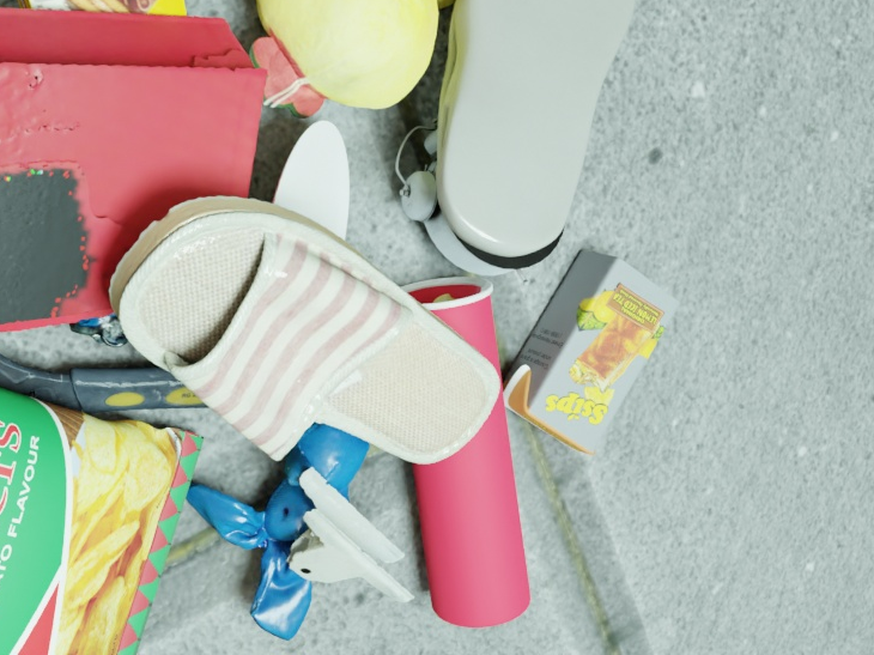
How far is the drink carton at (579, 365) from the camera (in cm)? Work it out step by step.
Edge pixels: (631, 265), (540, 428)
Real span across the view ≈ 13.0 cm
Apparent span = sqrt((631 - 540)^2 + (428 - 265)^2) = 187 px
Focal length ≈ 1100 px
Depth = focal length * real span / apparent span = 1100 * 13.0 / 187 = 76.5 cm
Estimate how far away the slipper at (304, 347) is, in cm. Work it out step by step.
Edge pixels: (149, 224), (442, 461)
Real span across the view ≈ 20.2 cm
Apparent span = sqrt((442 - 149)^2 + (461 - 224)^2) = 377 px
Depth = focal length * real span / apparent span = 1100 * 20.2 / 377 = 58.9 cm
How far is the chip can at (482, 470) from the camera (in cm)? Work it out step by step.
Edge pixels: (438, 278), (482, 626)
Real span across the view ≈ 23.3 cm
Apparent span = sqrt((482 - 438)^2 + (626 - 278)^2) = 351 px
Depth = focal length * real span / apparent span = 1100 * 23.3 / 351 = 73.0 cm
